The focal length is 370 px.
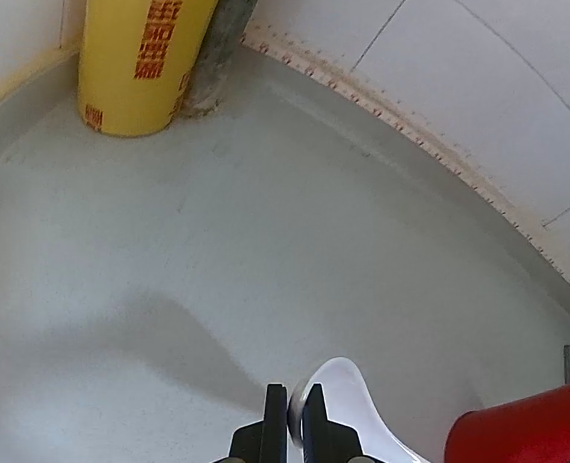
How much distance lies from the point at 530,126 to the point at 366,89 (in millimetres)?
180

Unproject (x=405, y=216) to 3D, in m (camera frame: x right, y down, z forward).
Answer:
(0.120, -0.018, 0.361)

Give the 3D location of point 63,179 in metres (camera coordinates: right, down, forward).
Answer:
(-0.155, -0.043, 0.229)

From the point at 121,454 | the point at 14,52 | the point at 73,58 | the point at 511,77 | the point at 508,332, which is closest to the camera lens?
the point at 121,454

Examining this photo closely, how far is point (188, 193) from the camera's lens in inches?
10.46

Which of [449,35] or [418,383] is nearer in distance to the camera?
[418,383]

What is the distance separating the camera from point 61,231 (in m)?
0.21

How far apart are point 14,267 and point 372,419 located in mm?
214

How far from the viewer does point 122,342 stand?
187mm

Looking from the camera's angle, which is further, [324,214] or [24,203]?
[324,214]

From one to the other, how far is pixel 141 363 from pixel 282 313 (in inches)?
3.87

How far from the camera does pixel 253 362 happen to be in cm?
21.2

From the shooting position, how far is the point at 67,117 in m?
0.26

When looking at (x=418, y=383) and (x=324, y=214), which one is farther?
(x=324, y=214)

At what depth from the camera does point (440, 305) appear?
313 mm

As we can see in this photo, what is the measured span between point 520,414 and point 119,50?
14.11 inches

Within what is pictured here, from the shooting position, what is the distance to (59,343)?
0.17 m

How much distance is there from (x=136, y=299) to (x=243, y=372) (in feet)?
0.25

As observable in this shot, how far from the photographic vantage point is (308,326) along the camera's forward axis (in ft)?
0.80

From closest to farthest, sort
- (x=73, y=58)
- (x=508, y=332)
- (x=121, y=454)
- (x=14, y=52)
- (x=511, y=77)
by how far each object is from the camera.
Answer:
(x=121, y=454)
(x=14, y=52)
(x=73, y=58)
(x=511, y=77)
(x=508, y=332)

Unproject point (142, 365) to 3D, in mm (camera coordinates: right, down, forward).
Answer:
(-80, 71, 185)

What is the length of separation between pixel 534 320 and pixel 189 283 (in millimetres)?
413

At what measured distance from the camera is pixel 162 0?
188 millimetres
